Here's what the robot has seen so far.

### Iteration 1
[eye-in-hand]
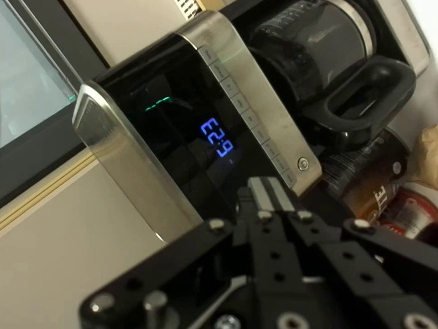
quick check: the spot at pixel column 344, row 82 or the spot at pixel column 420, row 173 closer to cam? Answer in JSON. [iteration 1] {"answer": "spot at pixel column 344, row 82"}
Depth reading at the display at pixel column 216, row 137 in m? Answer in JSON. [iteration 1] {"answer_m": 0.281}

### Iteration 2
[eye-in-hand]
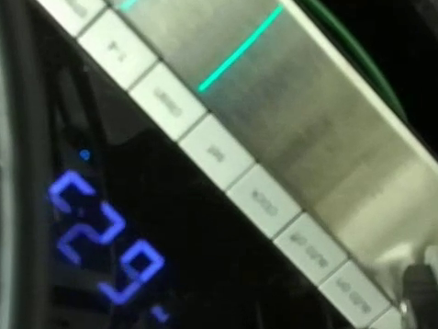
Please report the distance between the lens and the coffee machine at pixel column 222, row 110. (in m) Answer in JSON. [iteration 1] {"answer_m": 0.285}
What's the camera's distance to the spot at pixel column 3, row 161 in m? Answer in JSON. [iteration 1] {"answer_m": 0.533}

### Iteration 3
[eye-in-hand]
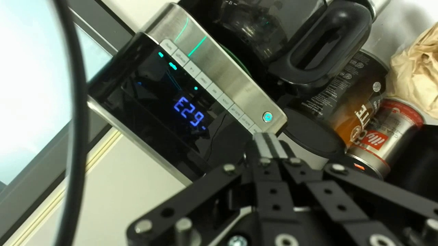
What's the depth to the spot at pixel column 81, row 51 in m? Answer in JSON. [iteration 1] {"answer_m": 0.607}
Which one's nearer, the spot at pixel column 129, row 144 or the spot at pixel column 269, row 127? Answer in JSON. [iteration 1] {"answer": "spot at pixel column 129, row 144"}
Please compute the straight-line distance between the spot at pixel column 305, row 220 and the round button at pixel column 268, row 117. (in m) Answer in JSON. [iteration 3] {"answer_m": 0.201}
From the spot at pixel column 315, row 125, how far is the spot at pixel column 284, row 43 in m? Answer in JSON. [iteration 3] {"answer_m": 0.179}
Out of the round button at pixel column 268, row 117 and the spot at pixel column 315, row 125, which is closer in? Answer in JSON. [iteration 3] {"answer": "round button at pixel column 268, row 117"}
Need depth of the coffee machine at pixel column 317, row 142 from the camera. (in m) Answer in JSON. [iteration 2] {"answer_m": 0.168}
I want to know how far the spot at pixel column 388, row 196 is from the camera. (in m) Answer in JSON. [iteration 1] {"answer_m": 0.519}
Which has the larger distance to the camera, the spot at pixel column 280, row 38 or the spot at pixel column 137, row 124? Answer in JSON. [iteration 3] {"answer": "spot at pixel column 280, row 38"}
